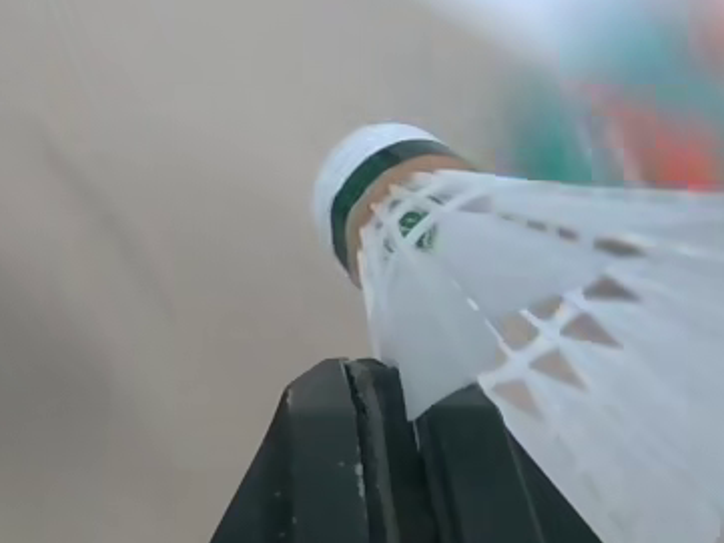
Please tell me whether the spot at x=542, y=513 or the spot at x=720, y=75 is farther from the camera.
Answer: the spot at x=720, y=75
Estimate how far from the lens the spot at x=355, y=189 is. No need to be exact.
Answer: about 11 centimetres
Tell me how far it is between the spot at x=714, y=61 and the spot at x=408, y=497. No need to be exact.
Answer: about 43 centimetres
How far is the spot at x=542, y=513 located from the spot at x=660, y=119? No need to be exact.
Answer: about 37 centimetres
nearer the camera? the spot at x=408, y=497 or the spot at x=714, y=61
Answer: the spot at x=408, y=497
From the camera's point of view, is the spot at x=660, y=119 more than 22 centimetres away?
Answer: yes
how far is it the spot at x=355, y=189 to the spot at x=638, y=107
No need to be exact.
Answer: about 34 centimetres
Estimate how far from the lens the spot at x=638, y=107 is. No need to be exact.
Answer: about 41 centimetres
